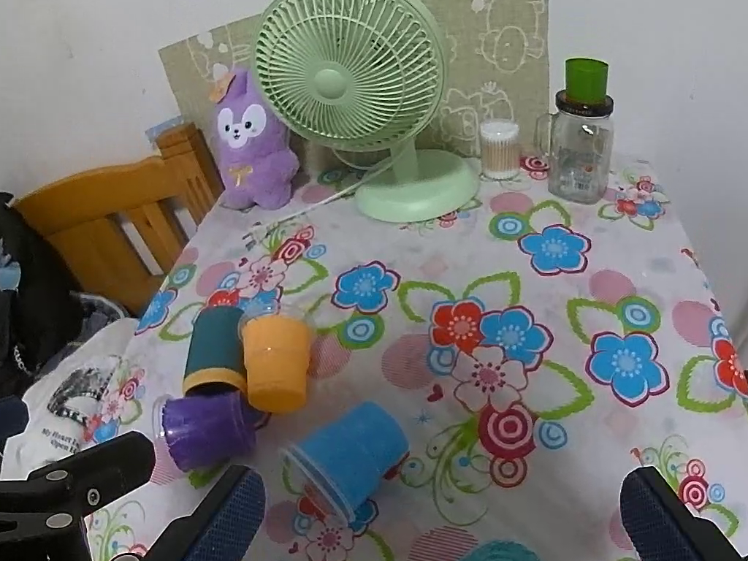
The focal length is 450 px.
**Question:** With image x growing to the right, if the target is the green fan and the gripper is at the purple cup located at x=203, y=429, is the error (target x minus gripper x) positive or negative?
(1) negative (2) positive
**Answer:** (2) positive

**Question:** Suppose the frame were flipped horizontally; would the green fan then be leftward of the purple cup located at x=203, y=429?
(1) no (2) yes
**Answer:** (2) yes

